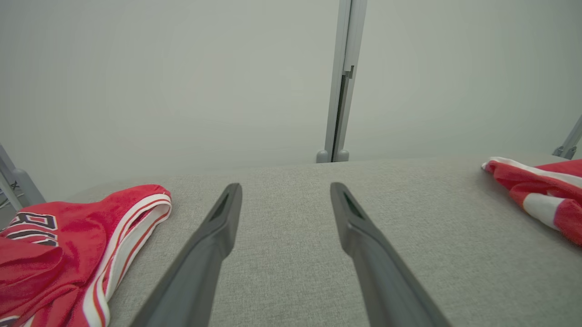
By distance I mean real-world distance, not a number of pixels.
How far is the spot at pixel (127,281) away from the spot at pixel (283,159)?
About 0.586 m.
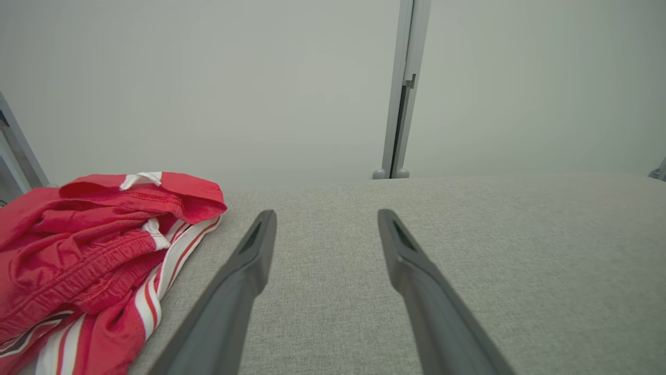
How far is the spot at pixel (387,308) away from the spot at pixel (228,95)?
About 0.627 m.
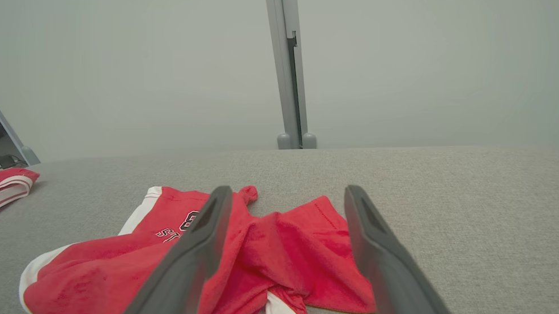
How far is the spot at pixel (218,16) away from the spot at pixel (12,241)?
About 0.582 m.
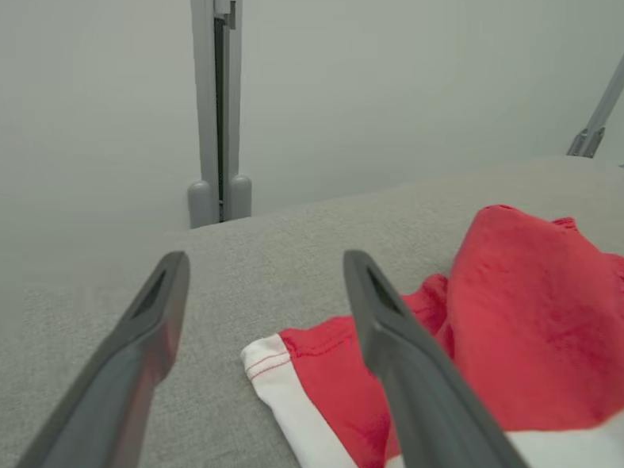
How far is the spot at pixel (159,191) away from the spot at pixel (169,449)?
About 0.503 m.
